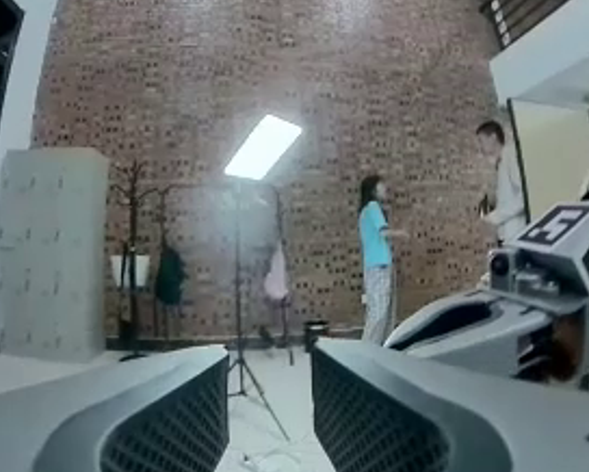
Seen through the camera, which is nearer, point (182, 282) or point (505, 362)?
point (505, 362)

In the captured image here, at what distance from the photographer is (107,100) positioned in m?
2.763

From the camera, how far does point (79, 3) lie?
2667 millimetres

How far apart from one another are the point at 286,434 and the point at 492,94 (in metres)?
4.172

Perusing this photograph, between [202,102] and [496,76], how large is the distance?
355.9 centimetres

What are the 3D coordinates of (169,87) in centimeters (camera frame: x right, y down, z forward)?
(-122.8, -144.8, 287.2)

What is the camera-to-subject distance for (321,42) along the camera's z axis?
10.303 ft

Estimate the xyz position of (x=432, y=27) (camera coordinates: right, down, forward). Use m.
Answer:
(1.742, -2.508, 3.384)

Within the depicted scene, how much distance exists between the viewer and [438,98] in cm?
336.9

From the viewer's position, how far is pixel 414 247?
3276 mm

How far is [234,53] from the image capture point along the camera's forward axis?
298.2 cm

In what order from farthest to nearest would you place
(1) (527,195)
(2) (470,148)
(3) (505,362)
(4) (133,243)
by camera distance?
1. (2) (470,148)
2. (4) (133,243)
3. (1) (527,195)
4. (3) (505,362)

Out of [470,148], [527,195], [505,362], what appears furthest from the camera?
[470,148]

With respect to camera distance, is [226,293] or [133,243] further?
[226,293]

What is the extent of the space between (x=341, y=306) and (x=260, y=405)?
1.413 m

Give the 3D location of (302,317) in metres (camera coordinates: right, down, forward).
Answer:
(0.074, 0.763, 3.075)

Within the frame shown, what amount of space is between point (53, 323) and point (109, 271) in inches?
26.58

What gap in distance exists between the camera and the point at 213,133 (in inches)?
115.94

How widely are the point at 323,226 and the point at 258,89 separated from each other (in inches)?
58.97

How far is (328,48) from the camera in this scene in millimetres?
3150

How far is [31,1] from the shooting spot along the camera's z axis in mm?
2179

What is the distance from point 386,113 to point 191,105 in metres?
2.016

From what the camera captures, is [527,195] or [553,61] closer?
[527,195]
